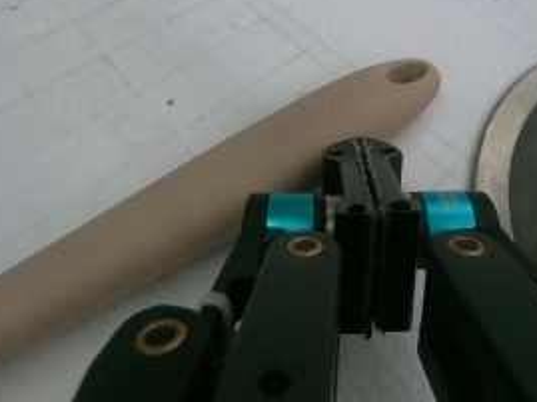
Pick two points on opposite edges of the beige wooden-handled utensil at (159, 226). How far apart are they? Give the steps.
Real span: about 1.6 cm
Opposite edges: (139, 193), (181, 263)
Span in pixels = sqrt((181 - 139)^2 + (263 - 193)^2) = 82 px
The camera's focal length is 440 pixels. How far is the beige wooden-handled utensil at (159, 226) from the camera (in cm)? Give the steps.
Depth = focal length * real span / span in pixels = 440 * 1.6 / 82 = 8.6 cm
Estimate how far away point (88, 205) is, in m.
0.108
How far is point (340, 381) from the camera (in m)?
0.090
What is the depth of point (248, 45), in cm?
13.7
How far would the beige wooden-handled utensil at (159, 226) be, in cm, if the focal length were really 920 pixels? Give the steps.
Depth = focal length * real span / span in pixels = 920 * 1.6 / 82 = 18.0 cm
